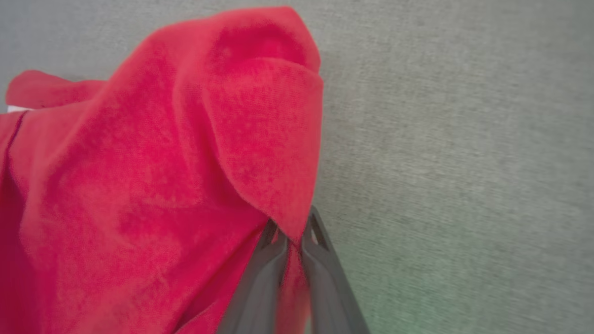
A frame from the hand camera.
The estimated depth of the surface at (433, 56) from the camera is 133 millimeters.
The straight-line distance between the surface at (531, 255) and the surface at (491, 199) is 29 millimeters.
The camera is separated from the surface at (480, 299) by 110 millimeters.
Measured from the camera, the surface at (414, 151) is 124 millimeters away.
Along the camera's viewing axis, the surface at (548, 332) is 104 millimeters out.
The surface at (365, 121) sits 130 millimeters from the camera.
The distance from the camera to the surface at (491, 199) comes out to 115 millimeters.
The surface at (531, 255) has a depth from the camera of 109 millimeters.
